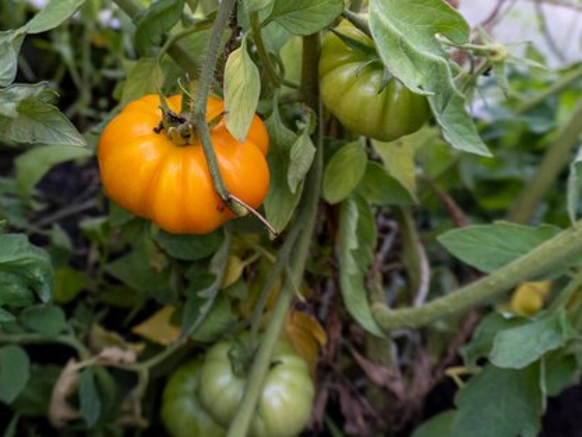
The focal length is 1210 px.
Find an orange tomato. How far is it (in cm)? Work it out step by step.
Position in the image: (179, 168)
Edges: (97, 154), (268, 183)
Size in pixels = sqrt((268 - 97)^2 + (183 - 154)^2) = 173 px
Actual size ≈ 8.6 cm
Depth = focal length * actual size / size in pixels = 1210 * 8.6 / 173 = 60.2 cm
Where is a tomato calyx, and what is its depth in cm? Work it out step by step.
Position in the image: (180, 123)
Edges: (158, 122), (217, 124)
Size in pixels = sqrt((217 - 158)^2 + (124 - 122)^2) = 59 px
Actual size ≈ 2.9 cm
Depth = focal length * actual size / size in pixels = 1210 * 2.9 / 59 = 59.5 cm
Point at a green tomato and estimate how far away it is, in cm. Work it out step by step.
Position in the image: (366, 90)
Edges: (323, 43), (408, 133)
Size in pixels = sqrt((408 - 323)^2 + (133 - 43)^2) = 124 px
Actual size ≈ 6.2 cm
Depth = focal length * actual size / size in pixels = 1210 * 6.2 / 124 = 60.5 cm
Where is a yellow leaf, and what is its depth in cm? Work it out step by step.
Position in the image: (159, 327)
Edges: (133, 332), (175, 324)
Size in pixels = sqrt((175 - 133)^2 + (332 - 324)^2) = 43 px
Actual size ≈ 2.9 cm
Depth = focal length * actual size / size in pixels = 1210 * 2.9 / 43 = 81.6 cm
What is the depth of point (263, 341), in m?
0.71
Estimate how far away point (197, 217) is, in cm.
59.3
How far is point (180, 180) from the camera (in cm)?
59.0
